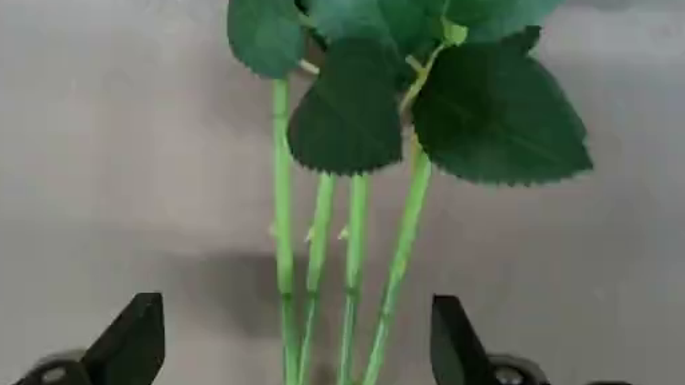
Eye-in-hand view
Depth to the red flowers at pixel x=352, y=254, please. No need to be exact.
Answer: 0.19m
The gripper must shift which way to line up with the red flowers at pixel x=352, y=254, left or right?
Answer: right
